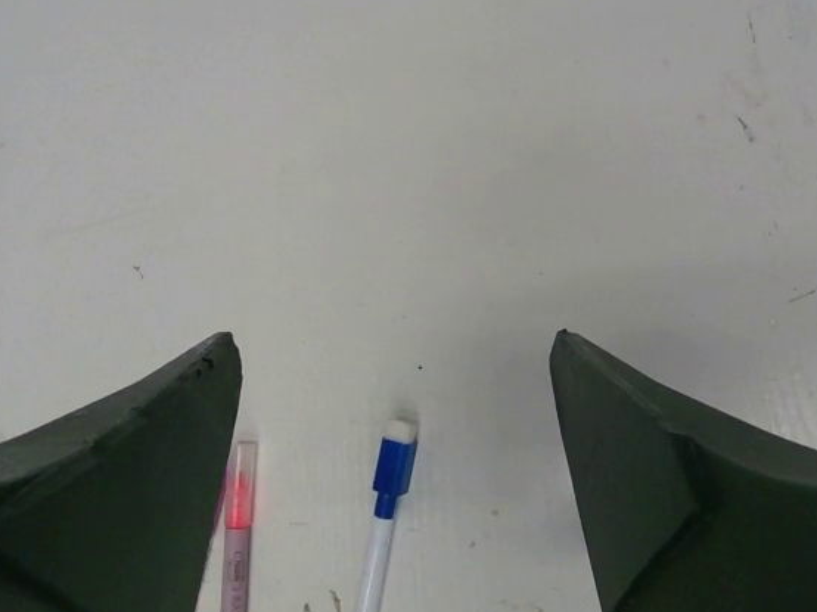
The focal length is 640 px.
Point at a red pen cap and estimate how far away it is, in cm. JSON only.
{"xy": [244, 516], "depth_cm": 31.1}
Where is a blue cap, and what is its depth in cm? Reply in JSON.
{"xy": [395, 459], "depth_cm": 27.6}
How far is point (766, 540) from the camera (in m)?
0.063
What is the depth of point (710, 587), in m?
0.074
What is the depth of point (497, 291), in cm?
28.3
